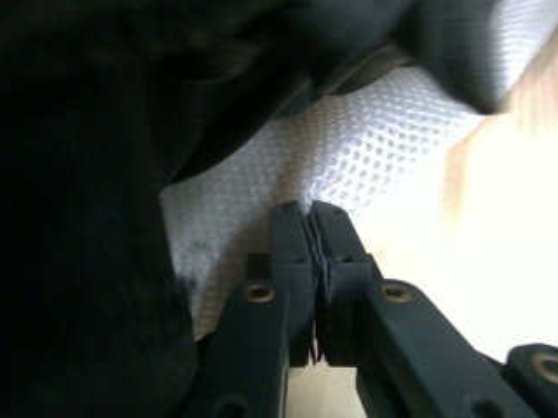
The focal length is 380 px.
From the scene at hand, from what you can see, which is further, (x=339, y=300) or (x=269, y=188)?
(x=269, y=188)

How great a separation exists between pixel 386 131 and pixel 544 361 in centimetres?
8.3

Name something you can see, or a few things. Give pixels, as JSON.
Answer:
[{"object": "black cloth", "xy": [21, 216]}, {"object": "white mesh", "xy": [353, 148]}]

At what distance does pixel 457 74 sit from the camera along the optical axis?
5.23 inches

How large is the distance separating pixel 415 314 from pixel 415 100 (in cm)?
8.6

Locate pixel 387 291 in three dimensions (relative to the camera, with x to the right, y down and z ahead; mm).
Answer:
(21, 16, 73)

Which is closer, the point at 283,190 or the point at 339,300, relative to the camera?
the point at 339,300

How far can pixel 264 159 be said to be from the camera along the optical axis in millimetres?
123

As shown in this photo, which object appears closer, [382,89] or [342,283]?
[342,283]

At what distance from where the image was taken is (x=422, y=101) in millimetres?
129

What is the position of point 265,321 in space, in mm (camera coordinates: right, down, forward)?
(-2, 20, 67)

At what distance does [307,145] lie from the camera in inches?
4.86

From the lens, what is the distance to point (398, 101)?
12.9 centimetres

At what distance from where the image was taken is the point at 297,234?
9.0cm

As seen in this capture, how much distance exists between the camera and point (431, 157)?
0.122 metres

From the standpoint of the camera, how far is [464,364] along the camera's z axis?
2.18 inches

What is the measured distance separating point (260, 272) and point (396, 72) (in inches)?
3.71

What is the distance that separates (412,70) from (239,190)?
0.078 m
